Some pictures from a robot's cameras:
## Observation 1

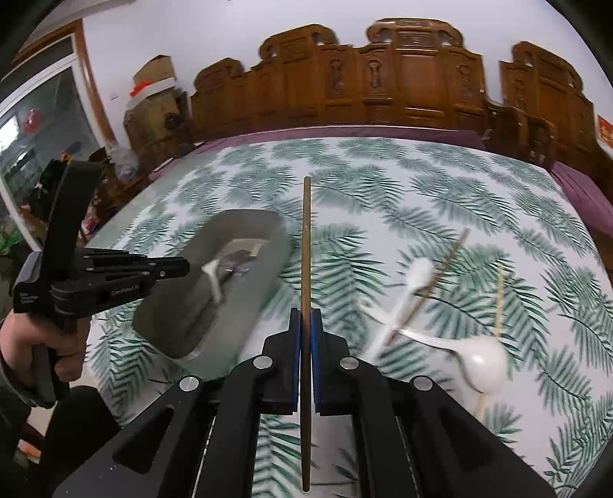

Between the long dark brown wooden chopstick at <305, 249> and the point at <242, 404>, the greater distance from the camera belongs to the long dark brown wooden chopstick at <305, 249>.
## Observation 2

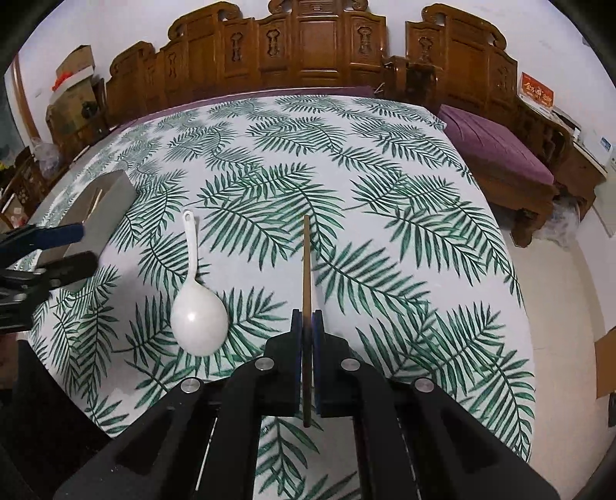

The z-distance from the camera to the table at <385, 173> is 30.6 centimeters.
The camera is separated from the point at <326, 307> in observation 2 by 19.5 centimeters.
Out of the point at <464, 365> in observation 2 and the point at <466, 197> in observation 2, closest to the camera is the point at <464, 365> in observation 2.
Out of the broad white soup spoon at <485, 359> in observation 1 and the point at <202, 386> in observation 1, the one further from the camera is the broad white soup spoon at <485, 359> in observation 1.
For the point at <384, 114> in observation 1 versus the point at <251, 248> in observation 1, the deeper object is the point at <384, 114> in observation 1.
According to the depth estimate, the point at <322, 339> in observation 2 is 9.6 centimeters from the camera.
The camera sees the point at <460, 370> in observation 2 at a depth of 15.0 centimeters.
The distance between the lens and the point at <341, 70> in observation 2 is 92.9 centimeters.
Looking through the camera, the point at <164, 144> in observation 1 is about 148.4 centimeters away.
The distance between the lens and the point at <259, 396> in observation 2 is 6.7 centimeters.
